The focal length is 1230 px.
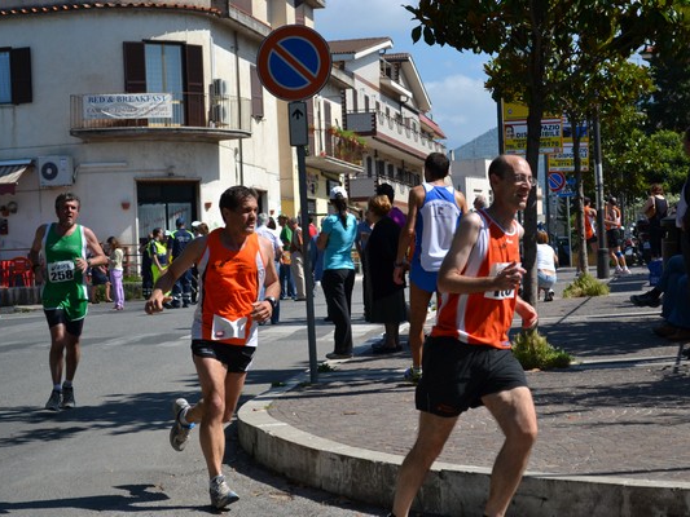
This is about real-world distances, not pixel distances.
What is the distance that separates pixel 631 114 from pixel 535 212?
2712cm

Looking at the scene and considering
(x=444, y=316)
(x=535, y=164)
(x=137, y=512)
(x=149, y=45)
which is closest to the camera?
(x=444, y=316)

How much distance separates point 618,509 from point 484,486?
2.43ft

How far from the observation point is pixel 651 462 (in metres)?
6.42

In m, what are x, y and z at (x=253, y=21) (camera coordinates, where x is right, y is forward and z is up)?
(-3.29, 44.25, 8.52)

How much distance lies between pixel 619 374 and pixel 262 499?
13.4ft

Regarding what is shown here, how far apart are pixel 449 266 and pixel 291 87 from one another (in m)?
5.51

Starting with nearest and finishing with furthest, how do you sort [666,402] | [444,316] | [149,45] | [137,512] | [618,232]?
[444,316]
[137,512]
[666,402]
[618,232]
[149,45]

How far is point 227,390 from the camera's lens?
24.3 ft

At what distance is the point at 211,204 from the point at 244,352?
1329 inches

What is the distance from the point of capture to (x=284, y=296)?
1156 inches

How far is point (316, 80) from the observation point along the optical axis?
34.9ft

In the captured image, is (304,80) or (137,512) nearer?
(137,512)

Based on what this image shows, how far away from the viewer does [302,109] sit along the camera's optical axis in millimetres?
10762

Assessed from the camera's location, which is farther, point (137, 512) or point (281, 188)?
point (281, 188)

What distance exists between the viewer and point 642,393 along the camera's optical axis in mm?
8926

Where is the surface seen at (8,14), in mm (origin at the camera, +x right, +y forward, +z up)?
(-10769, 39566, 7808)

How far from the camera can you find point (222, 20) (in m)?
41.7

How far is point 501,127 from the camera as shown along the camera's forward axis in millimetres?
22257

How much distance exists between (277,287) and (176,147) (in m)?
32.9

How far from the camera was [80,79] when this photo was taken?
129ft

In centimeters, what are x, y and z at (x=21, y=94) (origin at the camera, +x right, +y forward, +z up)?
(-1041, 3978, 527)

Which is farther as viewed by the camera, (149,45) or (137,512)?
(149,45)
